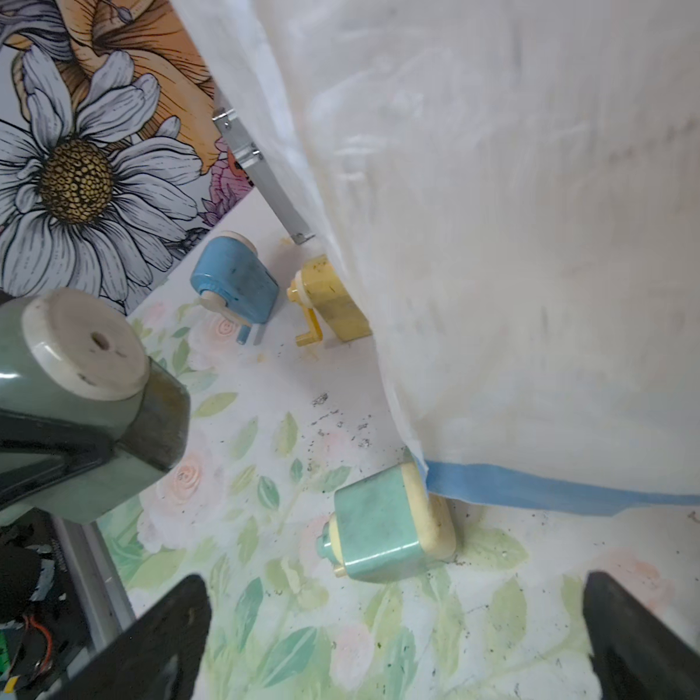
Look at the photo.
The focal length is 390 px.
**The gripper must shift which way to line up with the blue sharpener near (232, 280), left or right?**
left

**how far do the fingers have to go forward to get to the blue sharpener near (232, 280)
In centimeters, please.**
34.3

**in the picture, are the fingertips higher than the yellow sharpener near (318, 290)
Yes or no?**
no

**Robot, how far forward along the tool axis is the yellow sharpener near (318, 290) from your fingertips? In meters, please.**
0.288

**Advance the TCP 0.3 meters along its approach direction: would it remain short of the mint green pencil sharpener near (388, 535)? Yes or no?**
no

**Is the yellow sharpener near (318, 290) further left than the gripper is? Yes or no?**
yes

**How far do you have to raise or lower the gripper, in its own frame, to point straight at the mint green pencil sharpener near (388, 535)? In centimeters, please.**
down by 10.2

